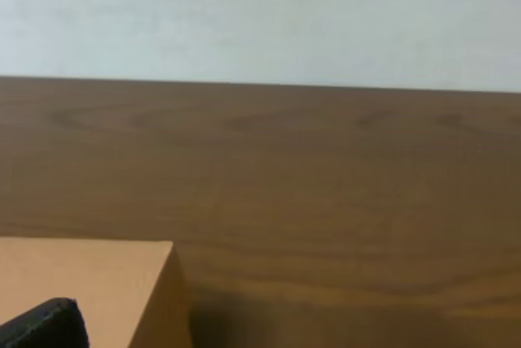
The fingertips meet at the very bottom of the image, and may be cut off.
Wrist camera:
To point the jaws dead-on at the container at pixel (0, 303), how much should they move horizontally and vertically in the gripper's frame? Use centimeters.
left by 12.9 centimeters, down by 6.7 centimeters
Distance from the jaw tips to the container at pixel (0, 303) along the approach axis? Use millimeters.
approx. 84 millimeters
